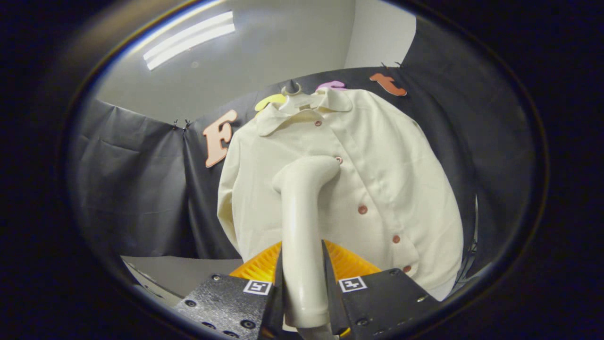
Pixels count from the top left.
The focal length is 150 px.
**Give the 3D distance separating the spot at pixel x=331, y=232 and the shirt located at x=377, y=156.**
about 6.6 inches

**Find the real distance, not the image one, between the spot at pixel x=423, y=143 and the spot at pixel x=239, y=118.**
about 33.3 inches

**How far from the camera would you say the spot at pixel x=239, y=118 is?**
about 29.6 inches

